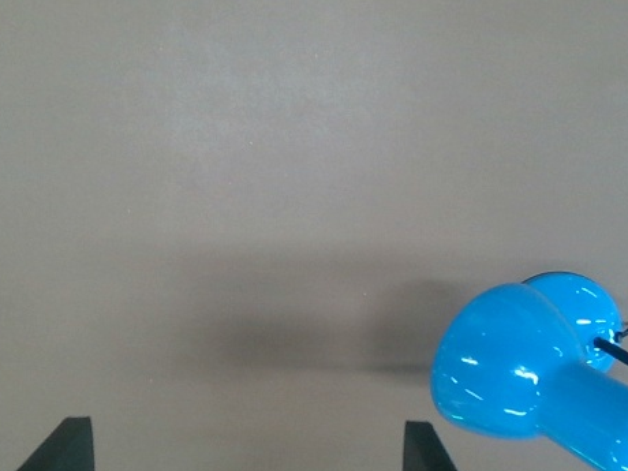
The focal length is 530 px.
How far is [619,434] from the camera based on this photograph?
0.965ft

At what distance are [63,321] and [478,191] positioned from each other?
46.8 cm

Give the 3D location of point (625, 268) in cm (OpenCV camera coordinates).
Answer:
(33.8, 3.6, 58.5)

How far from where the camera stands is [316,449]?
597 millimetres

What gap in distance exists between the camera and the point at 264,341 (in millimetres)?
576

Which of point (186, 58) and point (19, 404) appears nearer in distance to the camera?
point (186, 58)

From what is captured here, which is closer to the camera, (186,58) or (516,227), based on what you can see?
(186,58)

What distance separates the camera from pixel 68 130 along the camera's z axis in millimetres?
535

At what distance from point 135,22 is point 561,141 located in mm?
454

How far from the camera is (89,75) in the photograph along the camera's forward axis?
52.8 centimetres

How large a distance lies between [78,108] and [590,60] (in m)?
0.527

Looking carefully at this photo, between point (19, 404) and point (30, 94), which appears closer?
point (30, 94)

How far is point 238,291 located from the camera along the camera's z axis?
56.6 centimetres

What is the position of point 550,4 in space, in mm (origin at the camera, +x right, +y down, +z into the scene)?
(238, -233, 542)

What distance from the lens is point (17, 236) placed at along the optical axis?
547 millimetres

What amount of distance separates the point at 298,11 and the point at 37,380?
0.486 metres

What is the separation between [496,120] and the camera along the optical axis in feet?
1.822

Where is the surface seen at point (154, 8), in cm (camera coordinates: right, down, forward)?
(-16.0, -22.8, 52.3)

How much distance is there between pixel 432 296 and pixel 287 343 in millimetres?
165

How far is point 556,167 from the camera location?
566 millimetres

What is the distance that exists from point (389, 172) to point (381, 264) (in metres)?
0.097
